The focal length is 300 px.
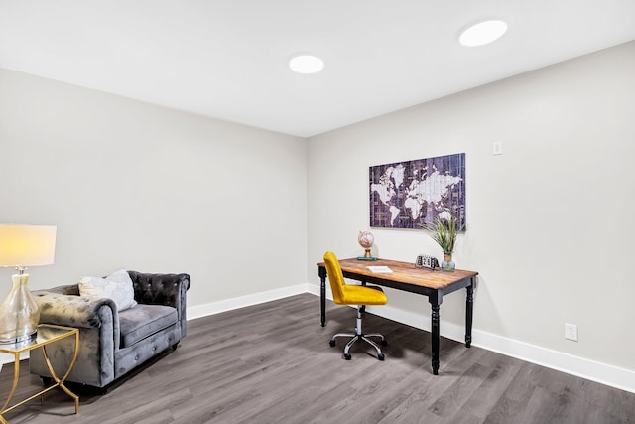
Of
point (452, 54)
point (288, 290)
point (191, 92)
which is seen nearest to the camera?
point (452, 54)

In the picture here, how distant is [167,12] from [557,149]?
2994 mm

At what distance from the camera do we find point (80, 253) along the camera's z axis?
2832 mm

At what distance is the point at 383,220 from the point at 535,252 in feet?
5.10

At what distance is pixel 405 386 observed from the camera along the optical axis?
2184 millimetres

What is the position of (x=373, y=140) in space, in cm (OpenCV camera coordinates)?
(72, -91, 379)

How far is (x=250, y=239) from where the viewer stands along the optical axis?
13.5 ft

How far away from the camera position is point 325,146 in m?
4.47

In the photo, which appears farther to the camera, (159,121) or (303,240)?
(303,240)

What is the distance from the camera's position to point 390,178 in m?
3.56

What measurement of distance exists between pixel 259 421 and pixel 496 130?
300 centimetres

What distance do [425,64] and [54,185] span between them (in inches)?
135

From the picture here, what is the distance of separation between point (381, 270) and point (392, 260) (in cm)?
66

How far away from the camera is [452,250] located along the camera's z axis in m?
2.94

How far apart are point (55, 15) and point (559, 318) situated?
416 centimetres

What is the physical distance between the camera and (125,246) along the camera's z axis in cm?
311

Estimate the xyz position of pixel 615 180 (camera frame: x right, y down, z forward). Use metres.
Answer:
(2.17, -0.23, 2.15)

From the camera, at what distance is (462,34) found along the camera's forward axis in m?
2.01

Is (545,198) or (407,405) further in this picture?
(545,198)

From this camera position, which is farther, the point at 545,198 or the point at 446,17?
the point at 545,198

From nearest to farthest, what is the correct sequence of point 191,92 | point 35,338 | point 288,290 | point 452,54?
1. point 35,338
2. point 452,54
3. point 191,92
4. point 288,290

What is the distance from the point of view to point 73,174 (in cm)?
281

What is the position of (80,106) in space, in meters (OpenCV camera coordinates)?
(-2.27, -1.01, 2.85)
